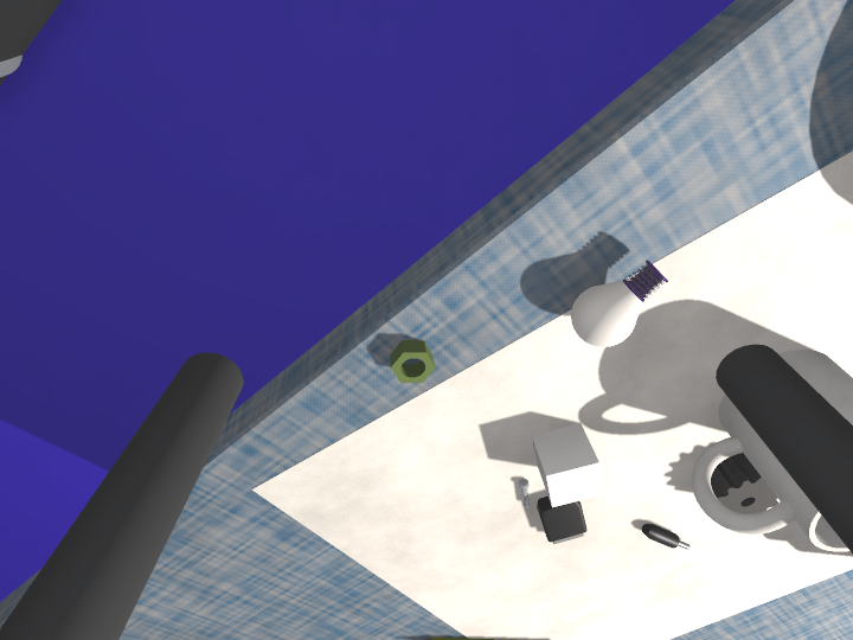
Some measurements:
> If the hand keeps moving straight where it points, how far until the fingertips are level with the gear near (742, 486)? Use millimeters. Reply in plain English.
Along the tool axis, the gear near (742, 486) sits beyond the tool tip by 145 mm.
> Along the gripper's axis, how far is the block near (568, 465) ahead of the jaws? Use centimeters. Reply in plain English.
The gripper's remaining advance to be level with the block near (568, 465) is 12.5 cm.
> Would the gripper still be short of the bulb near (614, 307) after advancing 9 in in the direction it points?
No
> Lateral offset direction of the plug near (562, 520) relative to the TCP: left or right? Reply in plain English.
The plug near (562, 520) lies to the gripper's right.
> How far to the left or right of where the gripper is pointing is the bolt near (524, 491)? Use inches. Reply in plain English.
The left/right gap between the gripper fingers and the bolt near (524, 491) measures 2.0 in to the right.
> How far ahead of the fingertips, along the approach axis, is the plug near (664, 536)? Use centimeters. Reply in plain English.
The forward distance from the fingertips along the gripper's axis to the plug near (664, 536) is 16.2 cm.
